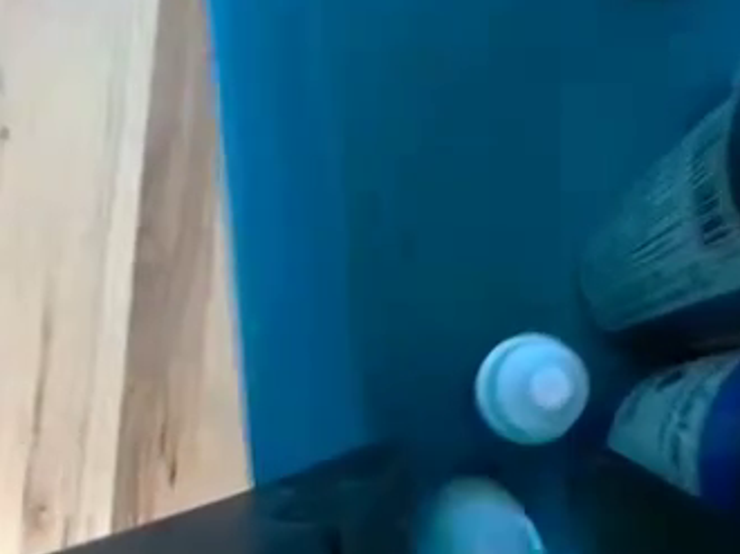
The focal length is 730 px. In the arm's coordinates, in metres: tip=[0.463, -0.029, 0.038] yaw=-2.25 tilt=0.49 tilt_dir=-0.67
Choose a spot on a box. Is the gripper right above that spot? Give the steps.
Box: pixel (350, 207)
Spot straight below the gripper: (483, 462)
Offset right in the picture: about -0.027 m
Offset up in the picture: about 0.053 m
Picture right, in the arm's axes = (cos(yaw), sin(yaw)) = (cos(-2.25), sin(-2.25)) = (-0.628, -0.778)
Picture up, in the arm's axes = (-sin(yaw), cos(yaw)) = (0.778, -0.628)
Move = offset right * picture right + offset up * picture up = -0.027 * (-0.628, -0.778) + 0.053 * (0.778, -0.628) = (0.058, -0.012) m
Target = tip + move = (0.463, -0.029) + (0.058, -0.012) = (0.521, -0.041) m
Length of the move = sqrt(0.058^2 + (-0.012)^2) = 0.059 m
Lined up (within 0.02 m)? 0.059 >= 0.02, so no
